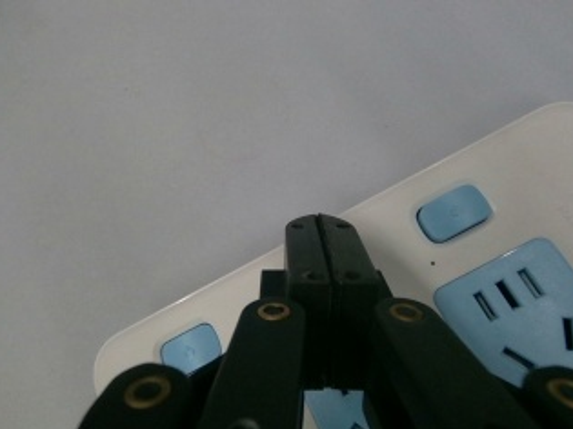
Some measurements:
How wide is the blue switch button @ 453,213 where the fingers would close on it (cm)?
~1.2 cm
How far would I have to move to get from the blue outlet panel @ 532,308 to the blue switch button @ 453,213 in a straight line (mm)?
~30 mm
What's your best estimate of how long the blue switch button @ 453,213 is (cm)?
~1.9 cm
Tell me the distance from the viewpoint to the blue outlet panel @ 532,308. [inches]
~3.9 in
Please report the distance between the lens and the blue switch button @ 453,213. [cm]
~10.8 cm
